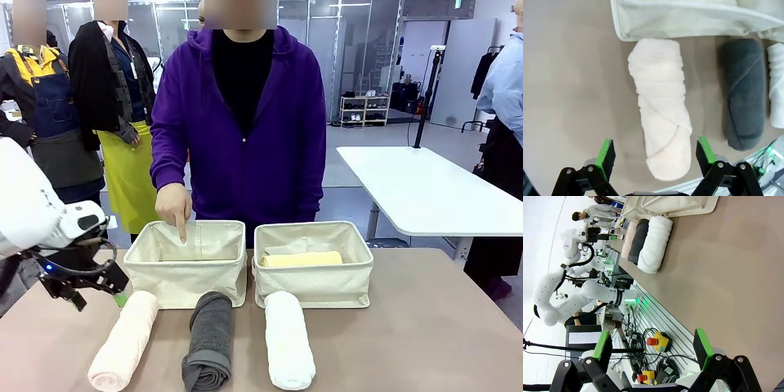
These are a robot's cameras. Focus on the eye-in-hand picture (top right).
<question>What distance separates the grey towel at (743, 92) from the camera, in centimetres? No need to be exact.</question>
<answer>Maybe 22 centimetres.</answer>
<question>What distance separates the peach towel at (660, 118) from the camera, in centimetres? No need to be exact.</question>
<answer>Maybe 19 centimetres.</answer>
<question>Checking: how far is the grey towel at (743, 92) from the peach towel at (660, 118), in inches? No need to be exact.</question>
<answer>Estimated: 6 inches.</answer>
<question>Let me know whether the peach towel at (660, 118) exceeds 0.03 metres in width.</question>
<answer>yes</answer>
